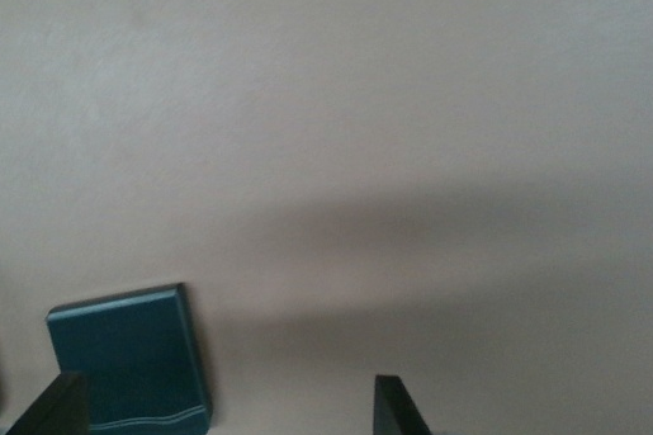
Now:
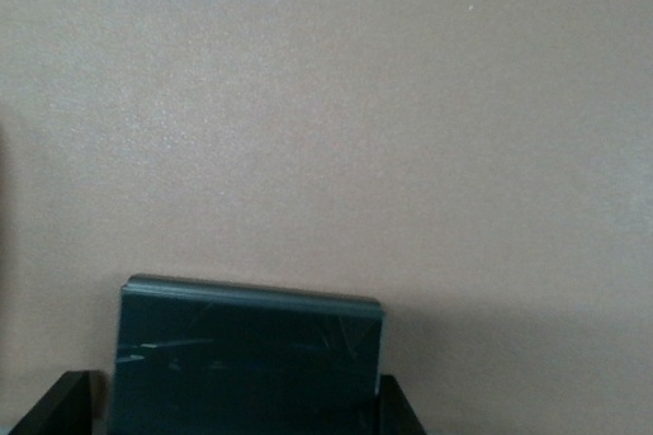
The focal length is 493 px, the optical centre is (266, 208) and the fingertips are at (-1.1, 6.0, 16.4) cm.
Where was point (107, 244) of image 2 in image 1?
[40, 291]
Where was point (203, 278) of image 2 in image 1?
[108, 293]
